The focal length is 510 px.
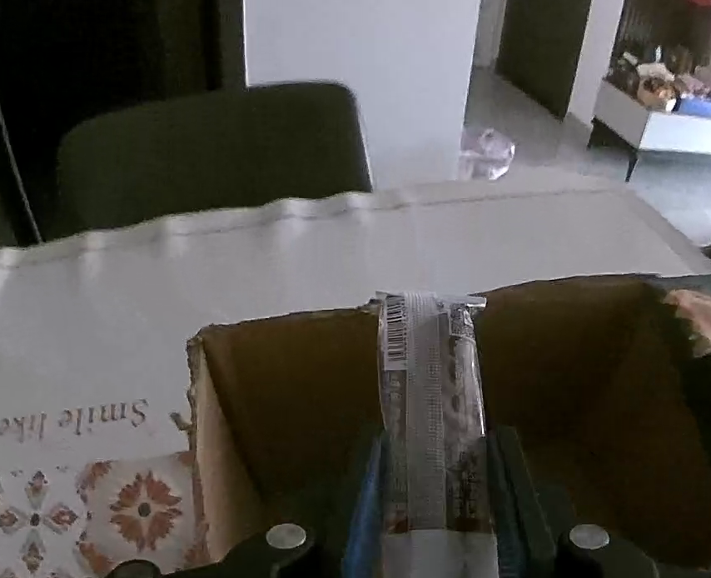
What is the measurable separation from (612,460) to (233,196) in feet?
1.53

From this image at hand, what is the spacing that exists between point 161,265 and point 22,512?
0.878 ft

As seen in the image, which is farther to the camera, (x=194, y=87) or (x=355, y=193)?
(x=194, y=87)

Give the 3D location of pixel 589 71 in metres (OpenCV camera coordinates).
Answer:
(1.168, -1.150, 2.278)

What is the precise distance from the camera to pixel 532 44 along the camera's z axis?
2766mm

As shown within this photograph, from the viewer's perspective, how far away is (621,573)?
0.192 ft

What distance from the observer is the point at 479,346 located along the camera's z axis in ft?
0.77

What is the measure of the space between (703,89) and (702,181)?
49.6cm

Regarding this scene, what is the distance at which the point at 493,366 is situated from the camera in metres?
0.25

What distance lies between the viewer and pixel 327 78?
1215mm

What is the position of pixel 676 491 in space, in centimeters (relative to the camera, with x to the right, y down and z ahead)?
(16.4, 10.6, 21.3)

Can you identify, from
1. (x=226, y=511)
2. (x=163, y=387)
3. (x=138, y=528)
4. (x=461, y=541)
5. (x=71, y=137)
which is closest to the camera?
(x=461, y=541)

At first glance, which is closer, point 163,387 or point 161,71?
point 163,387

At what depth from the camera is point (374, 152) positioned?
4.569ft

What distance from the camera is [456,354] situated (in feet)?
0.42

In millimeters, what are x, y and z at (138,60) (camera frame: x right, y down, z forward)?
(-616, -622, 1223)

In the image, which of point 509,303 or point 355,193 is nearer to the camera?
point 509,303

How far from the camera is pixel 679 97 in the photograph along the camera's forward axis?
1835 millimetres

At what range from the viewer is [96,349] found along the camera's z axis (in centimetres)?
39.7

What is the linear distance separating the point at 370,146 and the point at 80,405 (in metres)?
1.16

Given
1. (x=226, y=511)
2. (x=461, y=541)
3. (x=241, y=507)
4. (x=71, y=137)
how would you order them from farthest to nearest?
1. (x=71, y=137)
2. (x=241, y=507)
3. (x=226, y=511)
4. (x=461, y=541)

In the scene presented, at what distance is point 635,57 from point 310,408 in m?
2.55

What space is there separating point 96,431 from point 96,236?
10.17 inches
